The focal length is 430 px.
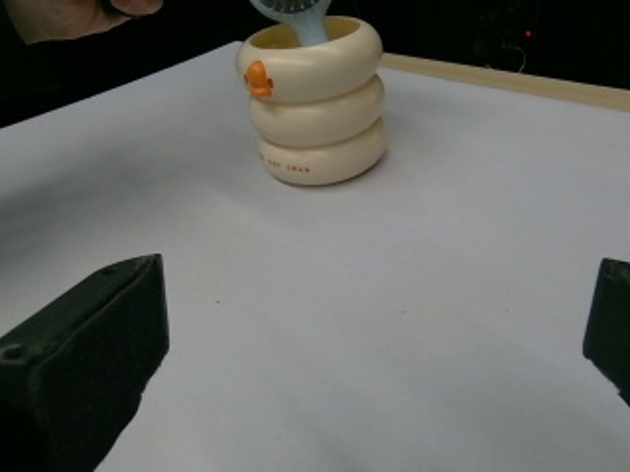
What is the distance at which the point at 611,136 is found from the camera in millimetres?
314

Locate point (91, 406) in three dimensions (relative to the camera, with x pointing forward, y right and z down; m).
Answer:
(0.066, -0.034, 0.026)

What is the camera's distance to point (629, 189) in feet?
0.87

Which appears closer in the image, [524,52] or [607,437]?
[607,437]

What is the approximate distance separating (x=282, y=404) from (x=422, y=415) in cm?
6.2

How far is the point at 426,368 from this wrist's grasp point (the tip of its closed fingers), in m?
0.11

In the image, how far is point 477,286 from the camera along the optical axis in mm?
227

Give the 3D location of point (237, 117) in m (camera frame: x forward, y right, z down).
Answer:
(0.457, -0.082, -0.126)

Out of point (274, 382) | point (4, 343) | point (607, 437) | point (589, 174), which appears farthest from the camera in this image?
point (589, 174)

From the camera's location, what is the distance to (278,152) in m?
0.31

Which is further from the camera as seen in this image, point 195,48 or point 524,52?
point 524,52

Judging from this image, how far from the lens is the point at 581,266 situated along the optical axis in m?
0.22

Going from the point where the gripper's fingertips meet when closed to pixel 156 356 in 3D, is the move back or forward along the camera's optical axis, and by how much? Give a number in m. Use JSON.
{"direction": "back", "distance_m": 0.028}

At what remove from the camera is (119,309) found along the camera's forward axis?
0.237 feet

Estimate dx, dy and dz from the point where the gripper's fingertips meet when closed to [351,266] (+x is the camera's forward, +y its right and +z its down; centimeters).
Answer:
(14.3, 0.8, 1.2)

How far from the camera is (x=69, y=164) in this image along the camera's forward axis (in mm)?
433

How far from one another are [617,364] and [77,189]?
16.26 inches

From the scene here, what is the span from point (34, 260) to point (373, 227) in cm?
24.3

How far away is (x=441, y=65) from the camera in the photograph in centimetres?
53.0

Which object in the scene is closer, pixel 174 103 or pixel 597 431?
pixel 597 431

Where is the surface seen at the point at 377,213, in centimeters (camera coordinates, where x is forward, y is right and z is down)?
(28.9, 4.2, -1.5)

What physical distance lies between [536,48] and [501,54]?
119mm

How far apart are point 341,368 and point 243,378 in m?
0.05

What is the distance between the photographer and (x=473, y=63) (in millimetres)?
1441

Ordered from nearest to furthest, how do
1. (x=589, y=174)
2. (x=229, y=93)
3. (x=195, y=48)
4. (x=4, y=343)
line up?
(x=4, y=343)
(x=589, y=174)
(x=229, y=93)
(x=195, y=48)

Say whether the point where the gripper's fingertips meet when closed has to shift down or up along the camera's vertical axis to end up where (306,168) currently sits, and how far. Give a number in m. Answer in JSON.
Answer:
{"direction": "up", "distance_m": 0.055}

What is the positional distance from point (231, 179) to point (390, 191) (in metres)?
0.13
